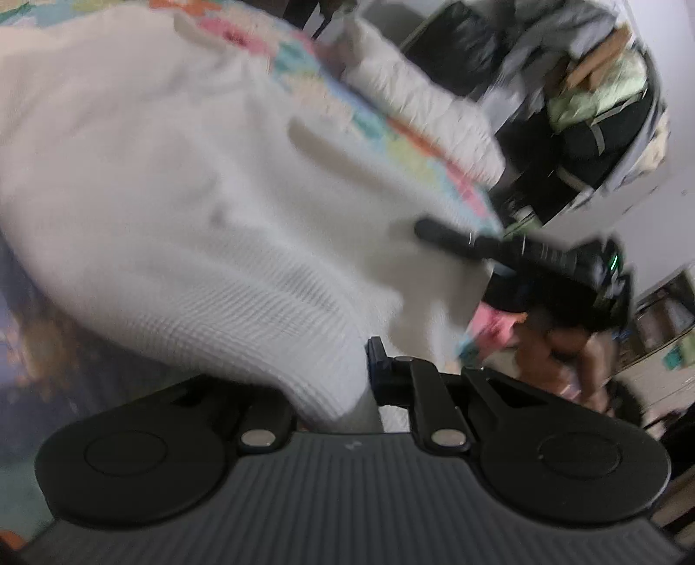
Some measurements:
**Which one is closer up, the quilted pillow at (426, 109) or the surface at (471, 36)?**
The quilted pillow at (426, 109).

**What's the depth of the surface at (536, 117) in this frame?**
113.9cm.

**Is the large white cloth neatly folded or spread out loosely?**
The white cloth is spread out loosely, not neatly folded.

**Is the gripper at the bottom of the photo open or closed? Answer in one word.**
Closed

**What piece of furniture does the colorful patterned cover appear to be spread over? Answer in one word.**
Bed

